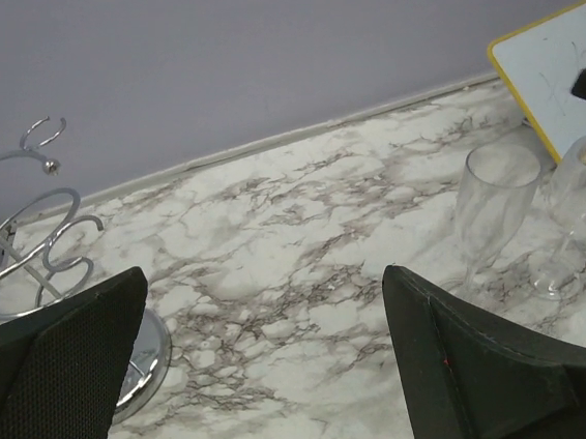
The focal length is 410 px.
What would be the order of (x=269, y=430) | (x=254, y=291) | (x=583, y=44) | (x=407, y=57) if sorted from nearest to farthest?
(x=269, y=430) → (x=254, y=291) → (x=583, y=44) → (x=407, y=57)

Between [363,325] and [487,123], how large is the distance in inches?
16.44

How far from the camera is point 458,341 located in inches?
3.49

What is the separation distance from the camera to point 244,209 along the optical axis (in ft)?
2.025

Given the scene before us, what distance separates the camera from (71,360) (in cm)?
9.4

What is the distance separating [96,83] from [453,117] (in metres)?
0.571

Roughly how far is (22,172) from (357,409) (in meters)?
0.630

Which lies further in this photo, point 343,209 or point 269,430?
point 343,209

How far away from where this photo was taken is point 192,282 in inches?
21.22

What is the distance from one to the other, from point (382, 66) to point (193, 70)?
0.322 meters

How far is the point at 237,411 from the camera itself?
1.370 feet

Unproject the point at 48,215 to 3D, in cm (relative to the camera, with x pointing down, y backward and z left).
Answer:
(-0.6, -68.6, 42.3)

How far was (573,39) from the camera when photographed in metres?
0.578

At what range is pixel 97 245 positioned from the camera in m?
0.613

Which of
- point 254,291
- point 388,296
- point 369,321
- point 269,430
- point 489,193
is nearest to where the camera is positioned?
point 388,296

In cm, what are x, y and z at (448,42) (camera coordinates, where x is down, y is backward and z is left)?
(-30.8, -71.2, -27.1)

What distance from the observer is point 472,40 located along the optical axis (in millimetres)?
722

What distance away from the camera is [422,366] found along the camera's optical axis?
11.0 centimetres

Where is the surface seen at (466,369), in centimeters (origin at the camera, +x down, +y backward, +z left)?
(3.1, -8.5, -3.6)

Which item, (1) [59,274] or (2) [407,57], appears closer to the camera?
(1) [59,274]

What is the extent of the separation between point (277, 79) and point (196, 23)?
155 millimetres

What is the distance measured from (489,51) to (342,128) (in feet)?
0.828

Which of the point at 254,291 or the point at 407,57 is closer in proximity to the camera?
the point at 254,291
